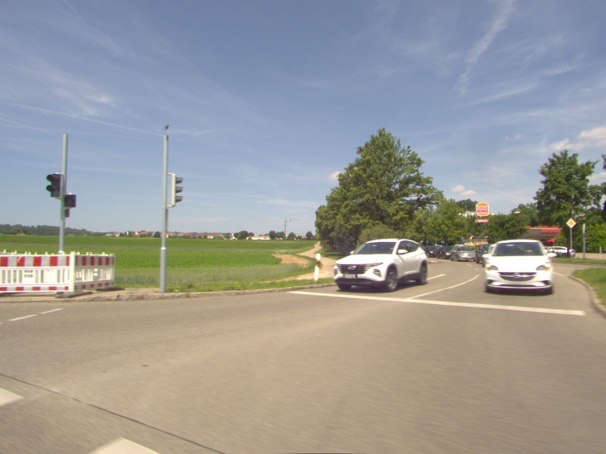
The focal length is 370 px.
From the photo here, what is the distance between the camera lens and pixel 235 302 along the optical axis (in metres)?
9.33

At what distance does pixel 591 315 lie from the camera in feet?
22.2

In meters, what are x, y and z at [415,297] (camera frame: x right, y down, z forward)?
(3.03, 1.83, 9.86)

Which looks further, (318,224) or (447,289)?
(318,224)

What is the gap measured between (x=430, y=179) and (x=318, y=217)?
119 feet

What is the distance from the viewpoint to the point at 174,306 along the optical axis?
8797 millimetres

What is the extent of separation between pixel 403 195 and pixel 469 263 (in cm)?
768

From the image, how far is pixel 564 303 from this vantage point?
27.1ft

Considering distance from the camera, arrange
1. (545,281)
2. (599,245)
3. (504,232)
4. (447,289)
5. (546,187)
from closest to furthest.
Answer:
(545,281)
(447,289)
(546,187)
(504,232)
(599,245)

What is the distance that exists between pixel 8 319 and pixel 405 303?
8275 millimetres

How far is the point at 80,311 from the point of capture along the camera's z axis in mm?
8141

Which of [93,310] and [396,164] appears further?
[396,164]

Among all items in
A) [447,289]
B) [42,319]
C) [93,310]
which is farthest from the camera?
[447,289]

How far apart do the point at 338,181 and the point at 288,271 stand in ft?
40.8

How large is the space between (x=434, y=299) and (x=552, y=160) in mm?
40426

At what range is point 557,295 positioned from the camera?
9.56 metres

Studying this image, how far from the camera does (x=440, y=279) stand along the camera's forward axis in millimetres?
15982

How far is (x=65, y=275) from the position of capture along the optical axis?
11.9 meters

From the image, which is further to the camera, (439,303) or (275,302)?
(275,302)

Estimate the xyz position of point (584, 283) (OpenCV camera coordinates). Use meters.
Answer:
(9.20, 1.76, 11.66)

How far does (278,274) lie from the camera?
75.4 feet

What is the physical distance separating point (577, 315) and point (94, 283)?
1181cm

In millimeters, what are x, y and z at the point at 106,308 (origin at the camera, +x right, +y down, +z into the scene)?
(-4386, 1747, 8516)
